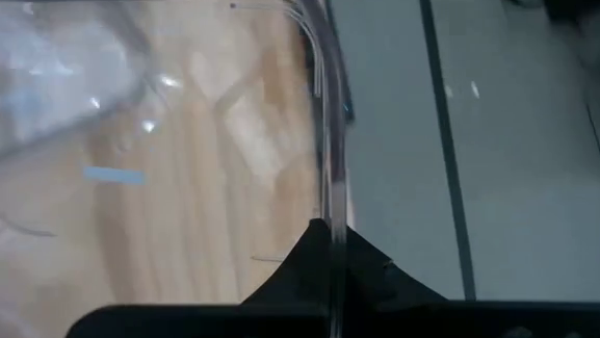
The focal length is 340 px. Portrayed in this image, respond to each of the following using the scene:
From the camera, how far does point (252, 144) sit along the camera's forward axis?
1.450 ft

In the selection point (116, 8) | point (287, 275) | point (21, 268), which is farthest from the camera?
point (116, 8)

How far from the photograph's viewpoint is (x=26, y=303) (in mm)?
342

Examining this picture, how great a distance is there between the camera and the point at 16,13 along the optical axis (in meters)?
0.364

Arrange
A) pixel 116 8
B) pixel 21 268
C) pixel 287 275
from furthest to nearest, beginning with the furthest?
pixel 116 8, pixel 21 268, pixel 287 275

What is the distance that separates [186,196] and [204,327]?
0.396 metres

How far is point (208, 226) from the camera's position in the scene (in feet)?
1.357

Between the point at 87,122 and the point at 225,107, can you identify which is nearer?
the point at 87,122

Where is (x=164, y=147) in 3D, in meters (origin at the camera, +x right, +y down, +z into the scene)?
(-0.163, -0.026, 0.404)

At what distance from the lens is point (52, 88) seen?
369 mm

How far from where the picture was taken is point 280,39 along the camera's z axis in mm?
468

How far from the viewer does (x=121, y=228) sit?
1.246 feet

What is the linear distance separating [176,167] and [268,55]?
19.5 cm

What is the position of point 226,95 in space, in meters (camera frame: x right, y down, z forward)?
(-0.096, -0.095, 0.435)

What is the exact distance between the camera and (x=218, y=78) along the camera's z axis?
0.434 meters

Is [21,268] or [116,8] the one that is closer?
[21,268]

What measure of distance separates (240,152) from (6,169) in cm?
24.8

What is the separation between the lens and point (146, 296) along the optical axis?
0.382m

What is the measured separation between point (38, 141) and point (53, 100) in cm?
4.9

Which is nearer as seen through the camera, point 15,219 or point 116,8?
point 15,219

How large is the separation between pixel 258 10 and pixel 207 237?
0.310 meters

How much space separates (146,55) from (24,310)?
0.308 metres

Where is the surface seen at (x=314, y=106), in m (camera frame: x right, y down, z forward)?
(0.021, -0.088, 0.478)
